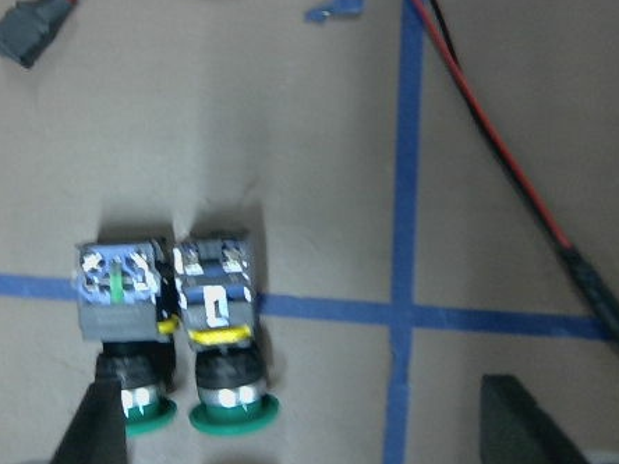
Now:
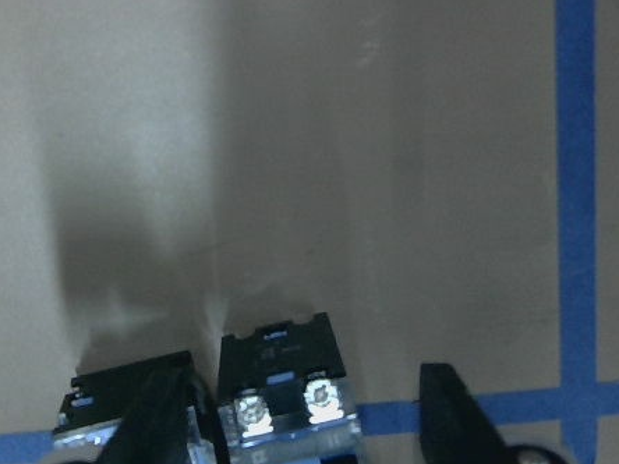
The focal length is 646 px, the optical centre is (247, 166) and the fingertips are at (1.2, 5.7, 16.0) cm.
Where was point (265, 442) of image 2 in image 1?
[197, 275]
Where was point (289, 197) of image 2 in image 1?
[238, 156]
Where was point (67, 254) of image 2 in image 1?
[107, 170]
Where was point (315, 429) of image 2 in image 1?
[226, 272]
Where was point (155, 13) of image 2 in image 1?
[178, 42]
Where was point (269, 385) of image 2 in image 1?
[204, 245]
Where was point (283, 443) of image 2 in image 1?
[207, 278]
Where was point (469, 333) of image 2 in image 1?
[336, 258]
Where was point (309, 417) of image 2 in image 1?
[223, 264]
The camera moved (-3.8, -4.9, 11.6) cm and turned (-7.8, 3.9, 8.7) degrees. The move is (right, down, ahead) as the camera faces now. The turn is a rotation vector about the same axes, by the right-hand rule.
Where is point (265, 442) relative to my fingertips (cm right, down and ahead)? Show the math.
Same point in image 1: (197, 275)
Lens distortion: small
With the camera's turn undone = (197, 275) rotated by (7.8, -3.9, -8.7) degrees = (164, 196)
Parallax in y = 196 - 442 = -246 px
Pixels from centre = 196 - 166 = 30 px
Depth = (focal length * move down - pixels from centre * move ahead) / parallax = (646 * (-4.9) - 30 * 11.6) / (-246) = (-3165.4 - 348) / (-246) = -3513.4 / (-246) = 14.3 cm
Right of the camera = (x - centre x) * depth / focal length = (265 - 247) * 14.3 / 646 = 0.4 cm
Down from the camera = (y - centre y) * depth / focal length = (442 - 166) * 14.3 / 646 = 6.1 cm
Offset = (right, down, depth) - fingertips = (0.4, 6.1, 14.3) - (1.2, 5.7, 16.0) = (-0.8, 0.4, -1.7) cm
Would closing now pinch that exact spot? yes
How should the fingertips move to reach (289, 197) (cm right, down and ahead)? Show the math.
Same point in image 1: (238, 156)
Lens distortion: small
With the camera's turn undone = (238, 156) rotated by (7.8, -3.9, -8.7) degrees = (185, 72)
Parallax in y = 72 - 197 = -125 px
Pixels from centre = 72 - 166 = -94 px
Depth = (focal length * move down - pixels from centre * move ahead) / parallax = (646 * (-4.9) - (-94) * 11.6) / (-125) = (-3165.4 - (-1090.4)) / (-125) = -2075 / (-125) = 16.6 cm
Right of the camera = (x - centre x) * depth / focal length = (289 - 247) * 16.6 / 646 = 1.1 cm
Down from the camera = (y - centre y) * depth / focal length = (197 - 166) * 16.6 / 646 = 0.8 cm
Offset = (right, down, depth) - fingertips = (1.1, 0.8, 16.6) - (1.2, 5.7, 16.0) = (-0.1, -4.9, 0.6) cm
Would closing now pinch that exact spot? no
